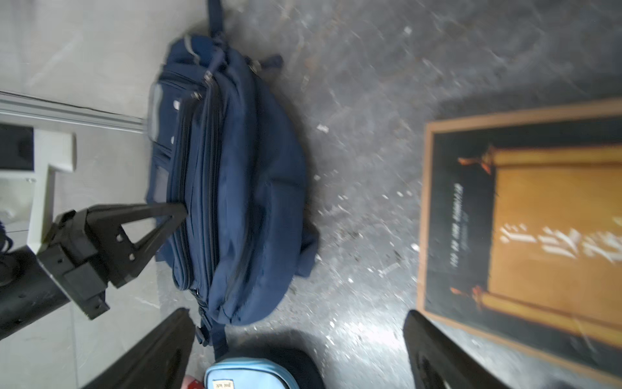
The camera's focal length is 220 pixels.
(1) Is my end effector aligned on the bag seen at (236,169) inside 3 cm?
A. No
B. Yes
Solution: A.
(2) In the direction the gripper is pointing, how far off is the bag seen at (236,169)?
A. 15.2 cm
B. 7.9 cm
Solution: A.
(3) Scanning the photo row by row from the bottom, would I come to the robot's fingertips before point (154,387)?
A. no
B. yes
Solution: A.
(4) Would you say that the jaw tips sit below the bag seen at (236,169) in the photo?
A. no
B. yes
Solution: B.
